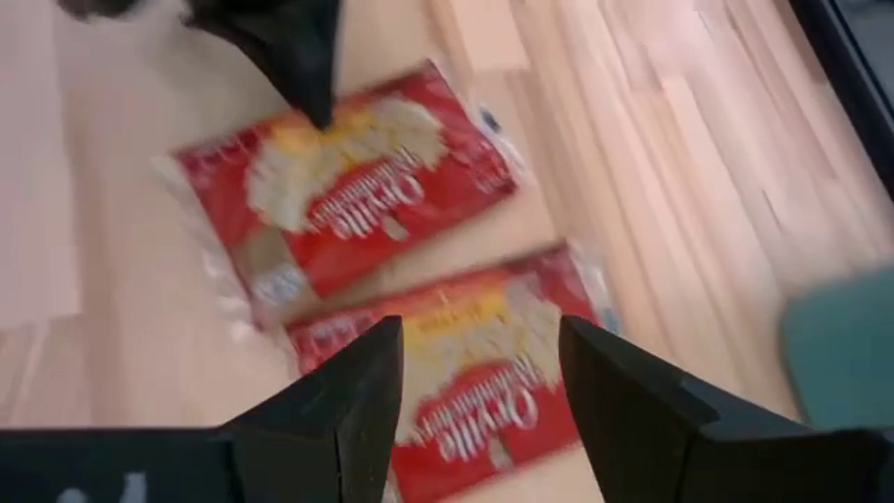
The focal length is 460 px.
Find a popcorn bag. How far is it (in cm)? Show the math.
Pixel: (314, 201)
Edge pixels: (207, 249), (468, 115)
Size in pixels = sqrt((468 - 207)^2 + (249 - 115)^2) = 293 px
Real size: about 16.0 cm
Depth = focal length * real size / size in pixels = 460 * 16.0 / 293 = 25.1 cm
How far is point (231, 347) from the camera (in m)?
0.223
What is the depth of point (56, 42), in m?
0.249
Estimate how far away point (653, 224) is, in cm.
29.2
